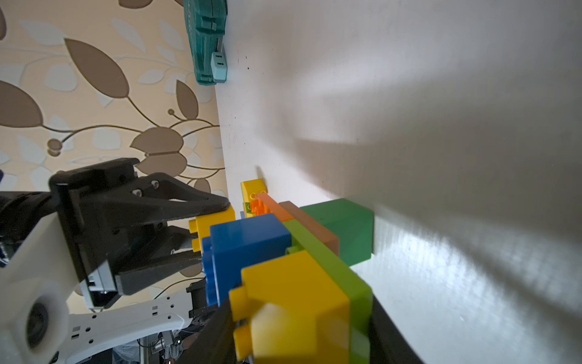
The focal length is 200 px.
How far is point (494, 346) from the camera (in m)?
0.086
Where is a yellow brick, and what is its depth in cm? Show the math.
Pixel: (292, 304)
Edges: (231, 307), (349, 307)
Size in pixels = 349 - 231 = 118 px
Real size ≈ 3.9 cm
Distance = focal length × real size / size in pixels = 200 × 3.9 / 118 = 6.6 cm
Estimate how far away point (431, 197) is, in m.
0.097
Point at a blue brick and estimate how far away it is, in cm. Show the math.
Pixel: (251, 240)
Edges: (213, 266), (276, 218)
Size in pixels = √((276 - 213)² + (266 - 218)²) = 79 px
Real size ≈ 3.9 cm
Distance = focal length × real size / size in pixels = 200 × 3.9 / 79 = 9.9 cm
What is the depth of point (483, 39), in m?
0.072
